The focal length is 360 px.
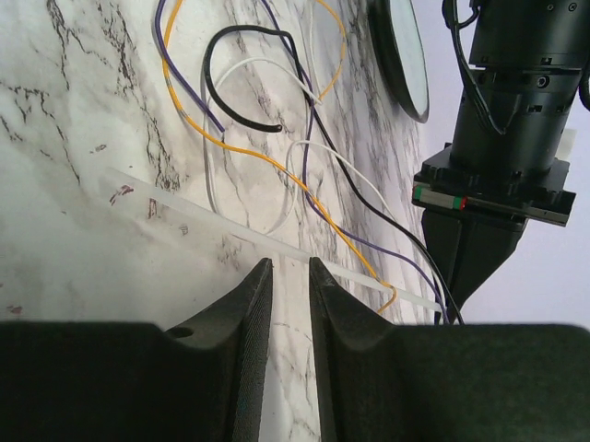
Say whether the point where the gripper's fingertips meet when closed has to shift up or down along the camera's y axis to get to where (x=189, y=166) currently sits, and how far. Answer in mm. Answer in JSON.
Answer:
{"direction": "up", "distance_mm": 41}

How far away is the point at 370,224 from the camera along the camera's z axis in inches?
12.69

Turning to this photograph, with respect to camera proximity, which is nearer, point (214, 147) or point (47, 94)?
point (47, 94)

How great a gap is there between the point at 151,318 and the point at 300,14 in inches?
9.13

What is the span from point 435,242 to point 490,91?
0.293 ft

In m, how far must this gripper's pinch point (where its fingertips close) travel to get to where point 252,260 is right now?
0.028

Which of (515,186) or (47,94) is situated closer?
(47,94)

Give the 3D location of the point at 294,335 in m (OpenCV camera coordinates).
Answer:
(-0.001, 0.060, 0.194)

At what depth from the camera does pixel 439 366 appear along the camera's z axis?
0.031 metres

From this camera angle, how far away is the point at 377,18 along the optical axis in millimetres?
412

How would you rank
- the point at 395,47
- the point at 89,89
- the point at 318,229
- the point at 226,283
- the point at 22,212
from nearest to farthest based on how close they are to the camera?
the point at 22,212, the point at 89,89, the point at 226,283, the point at 318,229, the point at 395,47

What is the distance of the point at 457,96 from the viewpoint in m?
0.651

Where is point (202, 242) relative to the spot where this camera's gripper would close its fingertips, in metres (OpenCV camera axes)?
(-0.032, -0.010, -0.004)

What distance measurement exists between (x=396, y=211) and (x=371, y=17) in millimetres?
231

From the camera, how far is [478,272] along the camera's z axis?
0.686ft

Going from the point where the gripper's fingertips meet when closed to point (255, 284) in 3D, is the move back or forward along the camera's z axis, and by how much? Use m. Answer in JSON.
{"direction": "back", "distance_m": 0.038}

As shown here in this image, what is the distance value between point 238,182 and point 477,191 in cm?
13.0

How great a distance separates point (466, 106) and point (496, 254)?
0.287 feet

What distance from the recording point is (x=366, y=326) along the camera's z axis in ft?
0.261

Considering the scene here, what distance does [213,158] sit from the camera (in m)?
0.158

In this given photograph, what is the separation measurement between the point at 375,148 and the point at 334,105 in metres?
0.099

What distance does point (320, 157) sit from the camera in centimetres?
25.3

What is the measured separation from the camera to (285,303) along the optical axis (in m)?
0.191

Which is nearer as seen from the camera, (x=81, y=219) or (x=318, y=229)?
(x=81, y=219)

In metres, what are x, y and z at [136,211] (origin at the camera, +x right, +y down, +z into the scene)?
(-0.054, -0.004, 0.122)

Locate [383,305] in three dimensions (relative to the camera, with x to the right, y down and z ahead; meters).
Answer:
(0.078, 0.074, 0.325)

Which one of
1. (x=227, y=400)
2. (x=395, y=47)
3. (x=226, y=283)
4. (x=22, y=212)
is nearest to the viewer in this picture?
(x=227, y=400)
